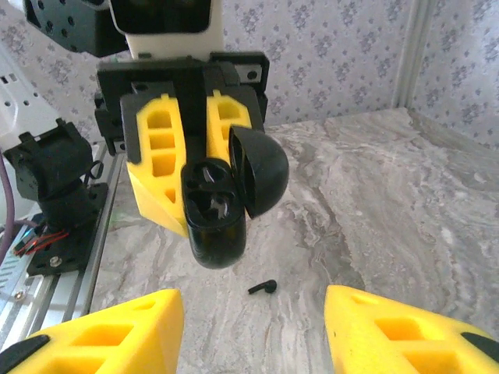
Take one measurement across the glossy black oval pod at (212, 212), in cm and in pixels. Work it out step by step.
True size ≈ 2.0 cm
Endpoints: (185, 218), (243, 207)
Size in the image = √((243 - 185)² + (218 - 207)²) = 59 px
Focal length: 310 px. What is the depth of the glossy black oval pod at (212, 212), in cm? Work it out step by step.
Depth = focal length × true size / size in the image = 310 × 2.0 / 59 = 10.5 cm
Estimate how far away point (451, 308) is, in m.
0.31
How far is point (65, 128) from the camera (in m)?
0.39
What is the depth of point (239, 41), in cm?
67.2
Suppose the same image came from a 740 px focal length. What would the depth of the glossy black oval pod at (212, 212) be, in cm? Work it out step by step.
Depth = focal length × true size / size in the image = 740 × 2.0 / 59 = 25.1 cm
